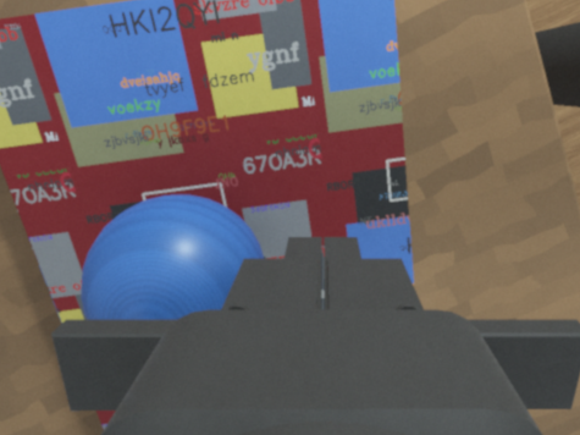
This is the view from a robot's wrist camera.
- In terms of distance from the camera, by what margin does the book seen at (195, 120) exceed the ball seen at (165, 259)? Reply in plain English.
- About 0.038 meters.
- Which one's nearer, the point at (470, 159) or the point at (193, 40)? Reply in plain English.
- The point at (193, 40) is the nearer one.
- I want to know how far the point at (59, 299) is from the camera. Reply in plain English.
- The point at (59, 299) sits about 0.176 meters away.
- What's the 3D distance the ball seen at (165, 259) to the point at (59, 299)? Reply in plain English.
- 0.092 meters
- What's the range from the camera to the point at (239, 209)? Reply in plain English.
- Depth: 0.160 meters.
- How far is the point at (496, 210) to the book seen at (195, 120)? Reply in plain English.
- It's about 0.135 meters.
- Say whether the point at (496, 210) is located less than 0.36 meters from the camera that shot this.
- yep
